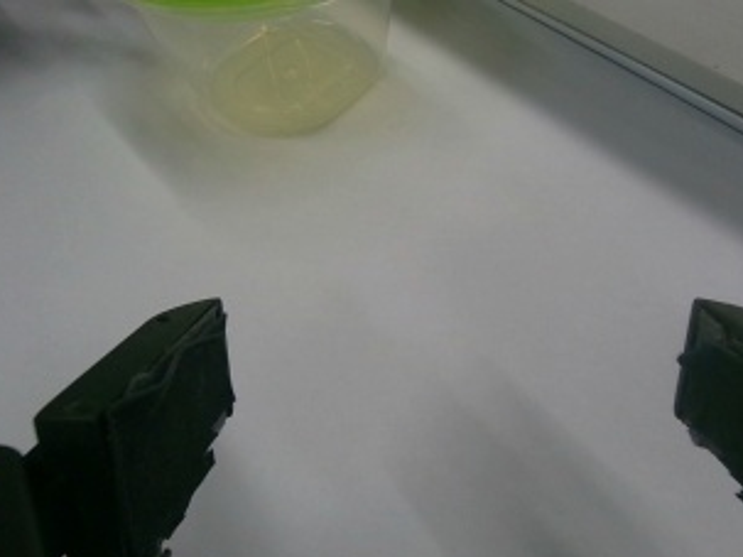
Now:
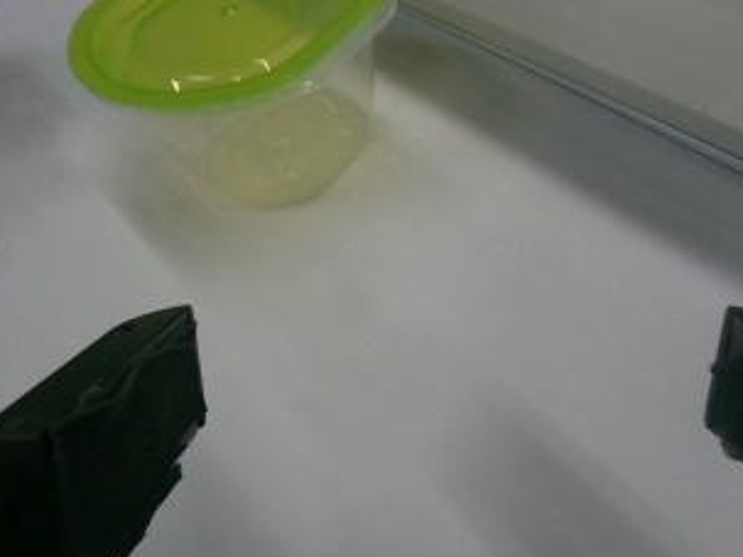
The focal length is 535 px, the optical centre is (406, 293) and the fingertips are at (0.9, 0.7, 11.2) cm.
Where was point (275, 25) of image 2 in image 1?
out of view
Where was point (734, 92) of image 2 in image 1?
out of view
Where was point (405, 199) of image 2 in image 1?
[413, 138]
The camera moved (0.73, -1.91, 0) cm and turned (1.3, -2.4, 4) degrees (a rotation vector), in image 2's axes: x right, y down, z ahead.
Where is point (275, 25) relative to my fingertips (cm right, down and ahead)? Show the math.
Match in image 1: out of view, so can't triangulate
Depth ~ 16.8 cm
Right of the camera = (x - centre x) * depth / focal length = (275 - 406) * 16.8 / 535 = -4.1 cm
Down from the camera = (y - centre y) * depth / focal length = (25 - 293) * 16.8 / 535 = -8.4 cm
From the fingertips = (right, down, depth) - fingertips = (-4.1, -8.4, 16.8) - (0.9, 0.7, 11.2) = (-5.0, -9.1, 5.6) cm
Between the fingers? no
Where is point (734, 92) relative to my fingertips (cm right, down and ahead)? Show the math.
Match in image 1: out of view, so can't triangulate
Depth ~ 18.4 cm
Right of the camera = (x - centre x) * depth / focal length = (734 - 406) * 18.4 / 535 = 11.3 cm
Down from the camera = (y - centre y) * depth / focal length = (92 - 293) * 18.4 / 535 = -6.9 cm
From the fingertips = (right, down, depth) - fingertips = (11.3, -6.9, 18.4) - (0.9, 0.7, 11.2) = (10.4, -7.6, 7.2) cm
Between the fingers? no
